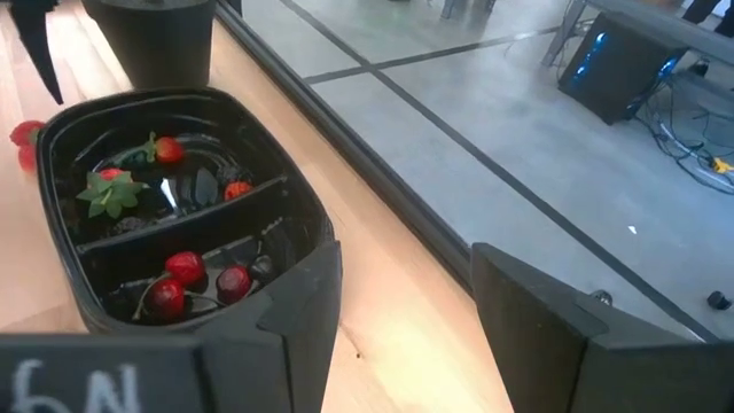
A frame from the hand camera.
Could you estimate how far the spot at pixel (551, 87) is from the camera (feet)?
8.4 ft
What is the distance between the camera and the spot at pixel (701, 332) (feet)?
4.5 ft
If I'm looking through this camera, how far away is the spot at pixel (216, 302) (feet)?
0.8 ft
